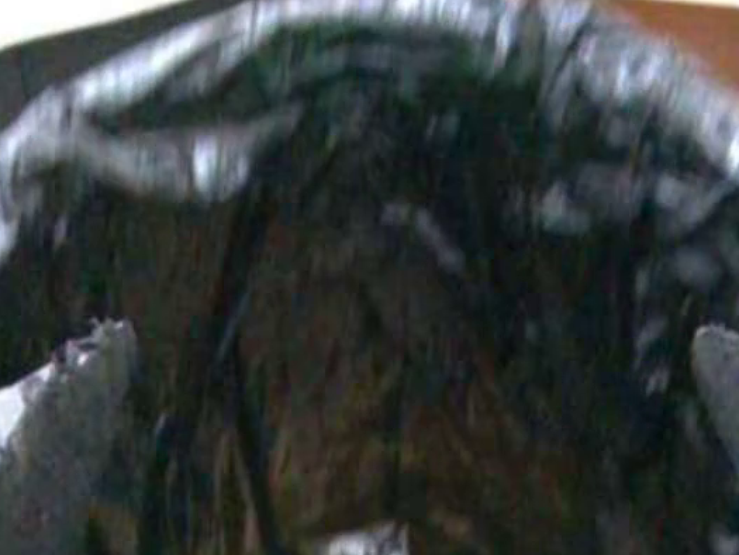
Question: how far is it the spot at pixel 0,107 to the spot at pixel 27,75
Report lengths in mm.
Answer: 30 mm

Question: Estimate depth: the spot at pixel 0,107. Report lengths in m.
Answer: 0.556 m

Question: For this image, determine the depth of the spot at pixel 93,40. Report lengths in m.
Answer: 0.615 m

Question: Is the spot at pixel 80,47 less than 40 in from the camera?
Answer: Yes

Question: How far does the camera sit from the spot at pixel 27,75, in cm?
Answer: 57.0 cm

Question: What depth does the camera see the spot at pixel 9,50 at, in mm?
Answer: 561 mm

